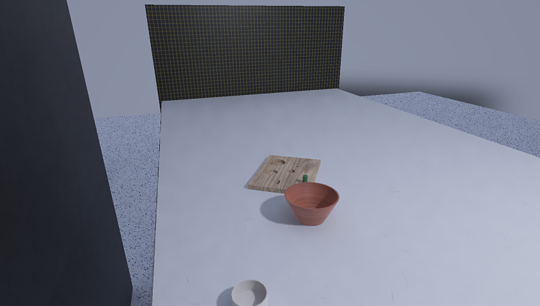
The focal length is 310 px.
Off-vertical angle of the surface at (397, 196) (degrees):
90°
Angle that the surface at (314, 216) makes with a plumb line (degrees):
25°
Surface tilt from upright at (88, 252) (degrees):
0°
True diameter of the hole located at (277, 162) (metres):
0.033 meters
